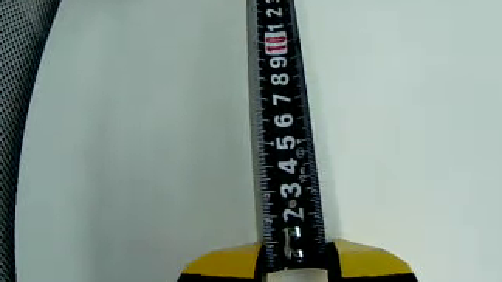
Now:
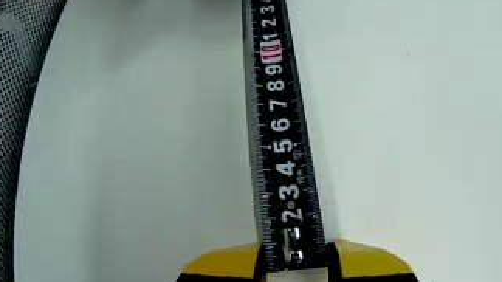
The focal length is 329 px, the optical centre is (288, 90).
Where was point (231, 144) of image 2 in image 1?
[232, 67]
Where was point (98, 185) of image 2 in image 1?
[104, 107]
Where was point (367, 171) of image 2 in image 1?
[357, 93]
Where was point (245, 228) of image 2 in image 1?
[241, 141]
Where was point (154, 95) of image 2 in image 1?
[163, 27]
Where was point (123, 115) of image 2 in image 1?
[132, 45]
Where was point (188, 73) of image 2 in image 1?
[195, 8]
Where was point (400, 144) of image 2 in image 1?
[389, 72]
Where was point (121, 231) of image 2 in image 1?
[123, 148]
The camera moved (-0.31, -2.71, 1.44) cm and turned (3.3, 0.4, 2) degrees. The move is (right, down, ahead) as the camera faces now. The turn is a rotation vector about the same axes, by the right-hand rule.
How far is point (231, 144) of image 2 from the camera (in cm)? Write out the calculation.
Match in image 1: (232, 67)
Lens distortion: small
Without the rotation = (232, 67) rotated by (-3.3, -0.4, -2) degrees = (229, 88)
Parallax in y = 88 - 144 = -56 px
Pixels from centre = 88 - 90 = -2 px
Depth = (focal length · move down - pixels from centre · move ahead) / parallax = (329 · (-2.71) - (-2) · 1.44) / (-56) = (-891.59 - (-2.88)) / (-56) = -888.71 / (-56) = 15.9 cm
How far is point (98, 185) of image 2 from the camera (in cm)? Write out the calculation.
Match in image 1: (104, 107)
Lens distortion: too large to triangulate
Depth ≈ 14.7 cm
